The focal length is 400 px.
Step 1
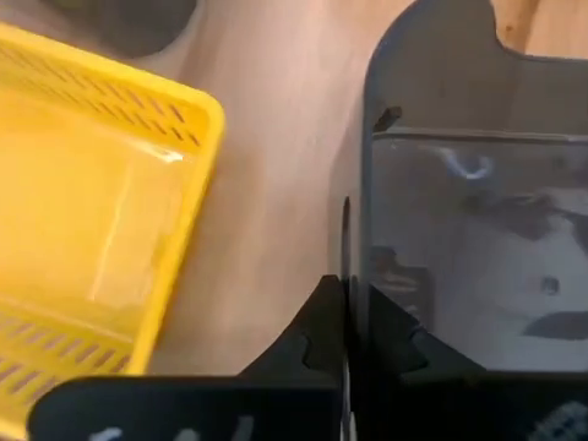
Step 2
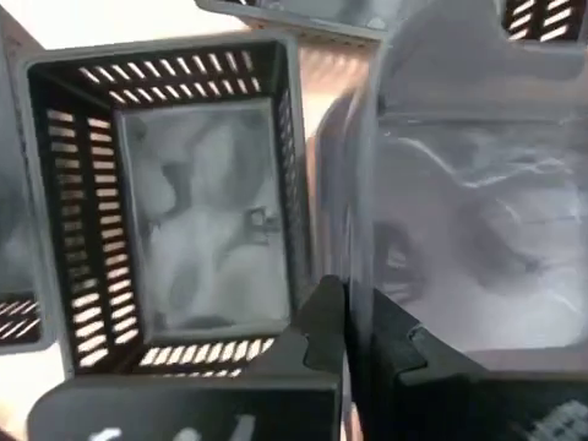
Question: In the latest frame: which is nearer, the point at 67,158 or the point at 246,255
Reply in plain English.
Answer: The point at 67,158 is closest.

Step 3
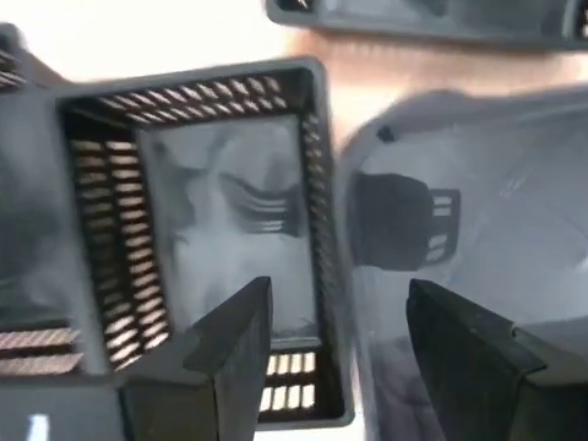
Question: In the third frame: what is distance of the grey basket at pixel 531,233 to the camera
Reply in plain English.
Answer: Depth: 0.207 m.

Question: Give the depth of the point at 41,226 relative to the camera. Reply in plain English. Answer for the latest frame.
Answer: 0.223 m from the camera.

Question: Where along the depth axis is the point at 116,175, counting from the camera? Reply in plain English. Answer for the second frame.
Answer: The depth is 0.213 m.

